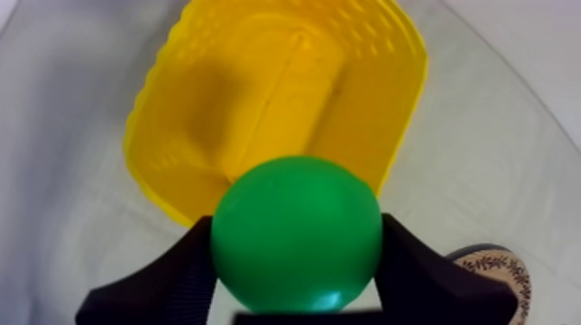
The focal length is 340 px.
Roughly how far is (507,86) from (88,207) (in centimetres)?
54.8

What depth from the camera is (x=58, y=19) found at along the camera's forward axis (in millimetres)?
289

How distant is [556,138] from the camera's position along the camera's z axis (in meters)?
0.404

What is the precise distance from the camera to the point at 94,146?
311 millimetres

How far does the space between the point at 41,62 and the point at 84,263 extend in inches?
9.29

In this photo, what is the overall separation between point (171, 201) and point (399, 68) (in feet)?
0.690

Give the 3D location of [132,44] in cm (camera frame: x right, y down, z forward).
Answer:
(-16.6, -12.7, 30.8)

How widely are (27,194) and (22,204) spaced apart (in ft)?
0.046

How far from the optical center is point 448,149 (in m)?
0.375

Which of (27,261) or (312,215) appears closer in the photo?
(312,215)

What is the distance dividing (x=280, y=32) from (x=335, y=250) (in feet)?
0.868

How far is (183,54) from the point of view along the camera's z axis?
0.767 feet

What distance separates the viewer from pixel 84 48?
29.9 centimetres

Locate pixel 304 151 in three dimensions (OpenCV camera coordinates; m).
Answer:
(0.015, -0.013, 0.337)

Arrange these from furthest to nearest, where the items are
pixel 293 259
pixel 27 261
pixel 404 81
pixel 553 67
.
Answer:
pixel 553 67, pixel 27 261, pixel 404 81, pixel 293 259

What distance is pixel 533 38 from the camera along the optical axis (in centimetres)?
33.4

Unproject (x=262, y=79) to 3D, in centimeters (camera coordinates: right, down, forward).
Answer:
(-2.7, -8.4, 32.2)

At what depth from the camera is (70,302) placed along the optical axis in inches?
12.44

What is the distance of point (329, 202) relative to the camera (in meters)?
0.116

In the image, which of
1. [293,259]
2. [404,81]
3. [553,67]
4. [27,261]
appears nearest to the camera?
[293,259]

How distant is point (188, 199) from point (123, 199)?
134mm

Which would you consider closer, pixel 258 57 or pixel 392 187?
pixel 258 57

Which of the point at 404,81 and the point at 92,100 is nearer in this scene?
the point at 404,81
